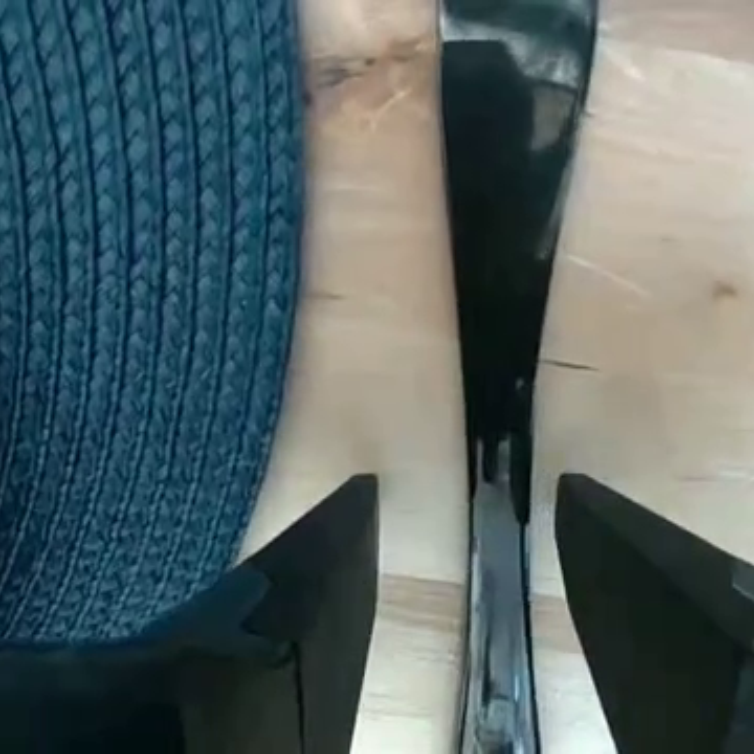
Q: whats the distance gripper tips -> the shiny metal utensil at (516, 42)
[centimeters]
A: 6.6 cm
